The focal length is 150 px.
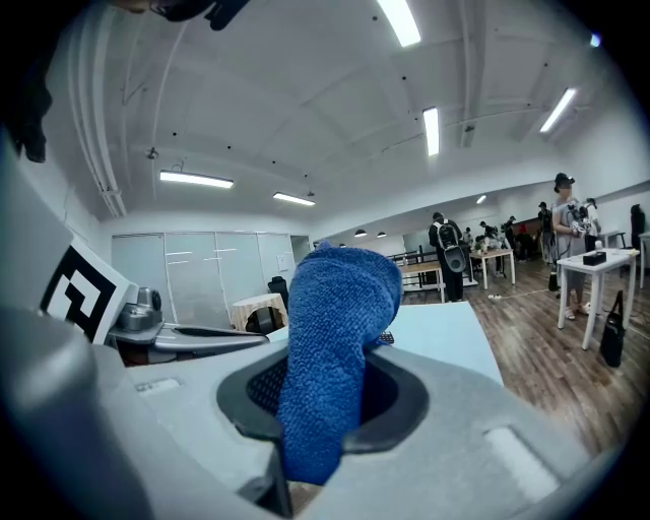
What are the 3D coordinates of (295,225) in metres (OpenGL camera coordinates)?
(-1.049, 1.131, -4.726)

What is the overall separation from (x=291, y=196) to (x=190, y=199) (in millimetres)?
2259

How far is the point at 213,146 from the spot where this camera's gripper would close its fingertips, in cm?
351.9

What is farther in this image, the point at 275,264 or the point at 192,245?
the point at 275,264

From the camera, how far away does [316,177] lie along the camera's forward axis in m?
3.832

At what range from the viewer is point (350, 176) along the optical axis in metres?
4.005

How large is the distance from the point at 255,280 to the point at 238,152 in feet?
9.188

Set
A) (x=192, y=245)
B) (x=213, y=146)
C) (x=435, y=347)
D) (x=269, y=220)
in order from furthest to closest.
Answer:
(x=269, y=220) > (x=192, y=245) > (x=213, y=146) > (x=435, y=347)

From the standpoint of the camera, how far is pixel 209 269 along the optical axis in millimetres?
2695

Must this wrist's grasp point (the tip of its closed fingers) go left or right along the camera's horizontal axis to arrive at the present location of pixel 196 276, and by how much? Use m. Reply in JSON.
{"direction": "left", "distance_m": 2.592}

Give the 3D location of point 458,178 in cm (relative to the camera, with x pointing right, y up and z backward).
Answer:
(309.5, 198.3, -271.7)

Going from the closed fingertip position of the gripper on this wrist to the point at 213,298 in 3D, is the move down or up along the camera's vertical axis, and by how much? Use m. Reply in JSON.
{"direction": "down", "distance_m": 0.691}

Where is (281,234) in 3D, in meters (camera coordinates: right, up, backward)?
(-1.335, 0.795, -4.279)

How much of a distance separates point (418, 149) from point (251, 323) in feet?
18.391

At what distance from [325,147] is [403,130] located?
5.591 ft

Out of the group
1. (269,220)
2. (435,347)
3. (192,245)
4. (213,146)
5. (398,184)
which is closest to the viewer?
(435,347)

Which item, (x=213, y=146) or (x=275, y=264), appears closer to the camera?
(x=213, y=146)

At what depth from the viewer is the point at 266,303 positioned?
254.8cm

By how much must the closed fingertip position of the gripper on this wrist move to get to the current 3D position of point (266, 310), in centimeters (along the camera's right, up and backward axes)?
(-141.2, -107.1, -320.4)

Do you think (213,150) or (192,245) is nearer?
(213,150)

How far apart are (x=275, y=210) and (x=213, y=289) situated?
106.65 inches

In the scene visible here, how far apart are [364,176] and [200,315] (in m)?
5.263

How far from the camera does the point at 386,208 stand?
12.654ft

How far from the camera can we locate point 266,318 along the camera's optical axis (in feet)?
10.714

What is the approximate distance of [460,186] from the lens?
272.0 centimetres

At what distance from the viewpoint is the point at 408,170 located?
11.064 ft

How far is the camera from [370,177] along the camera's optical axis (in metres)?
3.993
